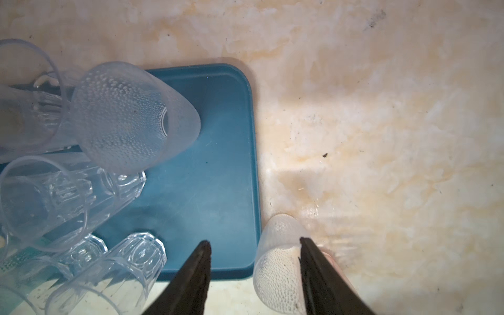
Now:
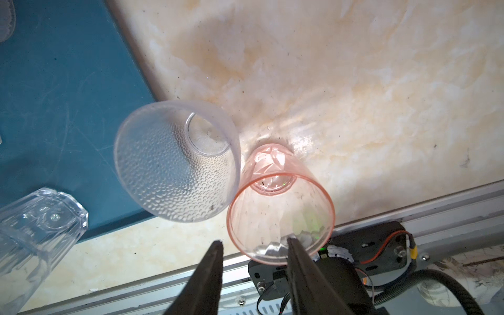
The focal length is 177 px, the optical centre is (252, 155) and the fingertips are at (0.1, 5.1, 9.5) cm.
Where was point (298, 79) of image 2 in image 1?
[352, 218]
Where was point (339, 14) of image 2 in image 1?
[386, 191]
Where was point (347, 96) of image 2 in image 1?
[382, 238]
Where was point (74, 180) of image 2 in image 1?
[172, 234]
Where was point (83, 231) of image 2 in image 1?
[159, 272]
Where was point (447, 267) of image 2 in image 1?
out of view
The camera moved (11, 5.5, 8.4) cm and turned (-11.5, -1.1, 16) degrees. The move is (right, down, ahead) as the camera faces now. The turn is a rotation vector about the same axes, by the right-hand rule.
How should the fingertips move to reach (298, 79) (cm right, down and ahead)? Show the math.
Match in image 1: (352, 218)
Lens distortion: small, but non-square pixels can throw off triangulation
Depth by eye ≈ 16.2 cm
Right of the camera ≈ 4.2 cm
Down from the camera ≈ -6.5 cm
Offset = (right, down, depth) - fingertips = (4.2, -6.5, 16.2) - (0.1, 5.1, 9.5) = (4.1, -11.6, 6.7) cm
Between the fingers? no
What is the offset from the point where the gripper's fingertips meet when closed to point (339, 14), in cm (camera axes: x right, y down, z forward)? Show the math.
Match in image 1: (386, 191)
Lens distortion: small, but non-square pixels can throw off triangulation
Depth by eye ≈ 14.6 cm
Right of the camera ≈ 7.1 cm
Down from the camera ≈ -10.9 cm
Offset = (right, down, depth) - fingertips = (7.1, -10.9, 14.6) - (0.1, 5.1, 9.5) = (7.0, -16.0, 5.1) cm
Between the fingers? no
